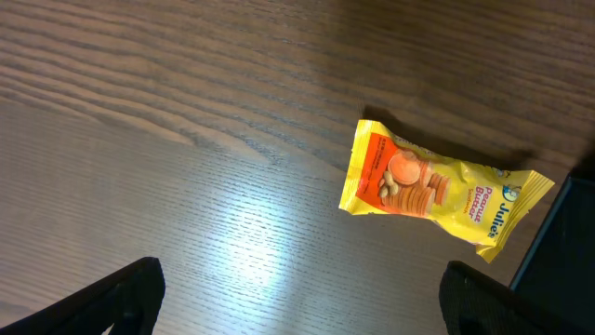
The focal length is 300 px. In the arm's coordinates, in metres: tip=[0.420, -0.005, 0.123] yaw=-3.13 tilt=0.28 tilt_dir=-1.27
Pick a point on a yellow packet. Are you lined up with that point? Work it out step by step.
Yellow packet: at (410, 181)
Spot straight below the gripper: (312, 179)
Offset right in the picture ≈ 0.062 m
Offset up in the picture ≈ 0.007 m
Picture right, in the arm's axes = (cos(yaw), sin(yaw)) = (cos(-3.13), sin(-3.13)) = (-1.000, -0.012)
Picture up, in the arm's axes = (-sin(yaw), cos(yaw)) = (0.012, -1.000)
Move = offset right * picture right + offset up * picture up = 0.062 * (-1.000, -0.012) + 0.007 * (0.012, -1.000) = (-0.062, -0.008) m
New position = tip + move = (0.420, -0.005) + (-0.062, -0.008) = (0.358, -0.013) m
Length of the move = sqrt((-0.062)^2 + (-0.008)^2) = 0.063 m
Lined up (within 0.02 m)? 0.063 >= 0.02, so no
